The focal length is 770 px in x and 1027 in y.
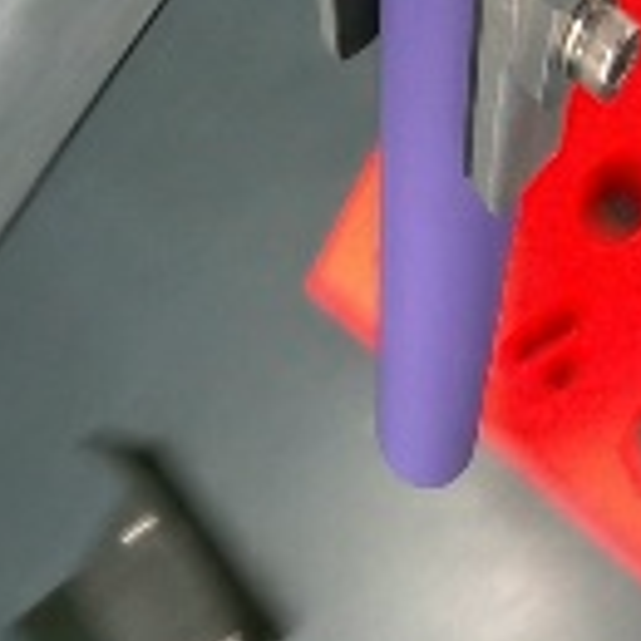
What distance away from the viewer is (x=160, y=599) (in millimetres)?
472

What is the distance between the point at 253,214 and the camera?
19.68 inches

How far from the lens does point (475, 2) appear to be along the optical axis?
4.78 inches

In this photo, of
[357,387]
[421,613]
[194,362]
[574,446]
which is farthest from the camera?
[194,362]

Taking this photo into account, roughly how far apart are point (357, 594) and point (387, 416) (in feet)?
0.794

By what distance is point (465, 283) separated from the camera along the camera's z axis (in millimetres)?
171

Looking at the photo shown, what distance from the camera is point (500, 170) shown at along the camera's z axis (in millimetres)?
129

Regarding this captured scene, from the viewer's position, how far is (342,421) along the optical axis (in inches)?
18.16

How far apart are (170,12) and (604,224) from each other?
0.319m

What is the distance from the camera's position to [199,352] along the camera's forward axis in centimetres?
49.7

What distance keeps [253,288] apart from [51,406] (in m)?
0.147

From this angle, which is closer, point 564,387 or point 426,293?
point 426,293

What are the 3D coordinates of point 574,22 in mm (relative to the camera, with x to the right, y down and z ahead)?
(35, -31, 102)

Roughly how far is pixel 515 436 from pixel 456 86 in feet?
0.875

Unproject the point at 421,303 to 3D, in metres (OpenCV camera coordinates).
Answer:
(0.024, -0.003, 0.177)

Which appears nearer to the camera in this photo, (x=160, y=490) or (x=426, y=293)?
(x=426, y=293)

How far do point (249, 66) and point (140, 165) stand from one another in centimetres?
8.9

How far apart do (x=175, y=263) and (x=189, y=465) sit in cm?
9.9

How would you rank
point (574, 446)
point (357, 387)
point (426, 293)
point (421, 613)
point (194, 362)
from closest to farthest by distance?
point (426, 293) → point (574, 446) → point (421, 613) → point (357, 387) → point (194, 362)

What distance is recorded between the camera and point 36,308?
53.9 cm

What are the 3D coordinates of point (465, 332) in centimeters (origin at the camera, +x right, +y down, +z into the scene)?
(3.5, 0.2, 18.4)

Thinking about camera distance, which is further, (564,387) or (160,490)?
(160,490)

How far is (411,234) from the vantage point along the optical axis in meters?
0.163
